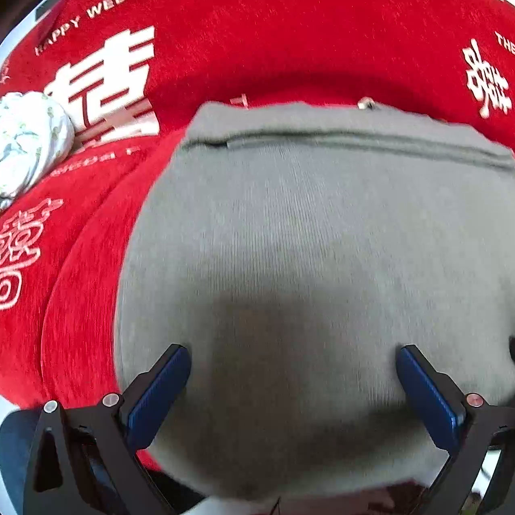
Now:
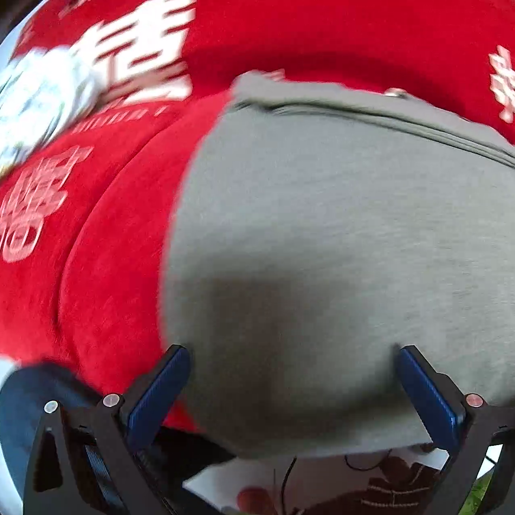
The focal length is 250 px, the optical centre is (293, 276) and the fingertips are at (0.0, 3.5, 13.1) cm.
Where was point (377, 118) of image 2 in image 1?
[335, 137]
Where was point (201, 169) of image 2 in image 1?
[152, 221]
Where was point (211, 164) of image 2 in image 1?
[161, 214]
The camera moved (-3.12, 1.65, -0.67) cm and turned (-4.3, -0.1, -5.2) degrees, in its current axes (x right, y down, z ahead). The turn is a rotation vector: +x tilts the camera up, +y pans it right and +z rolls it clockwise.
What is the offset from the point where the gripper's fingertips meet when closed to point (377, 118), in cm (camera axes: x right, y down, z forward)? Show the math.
In image 1: (335, 137)
Lens distortion: too large to triangulate
Depth by eye ≈ 19.8 cm
Right of the camera ≈ 8.2 cm
Down from the camera ≈ -15.4 cm
From the fingertips = (right, down, depth) - fingertips = (8.2, -15.4, 19.8) - (0.0, 3.5, 13.1) = (8.2, -18.9, 6.7) cm
Would closing now pinch that exact spot? no
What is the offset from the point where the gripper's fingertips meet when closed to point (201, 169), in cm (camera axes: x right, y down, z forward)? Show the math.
In image 1: (152, 221)
Lens distortion: too large to triangulate
Depth by eye ≈ 15.1 cm
Right of the camera ≈ -6.2 cm
Down from the camera ≈ -7.3 cm
From the fingertips = (right, down, depth) - fingertips = (-6.2, -7.3, 15.1) - (0.0, 3.5, 13.1) = (-6.2, -10.8, 2.0) cm
Would closing now pinch that exact spot? no
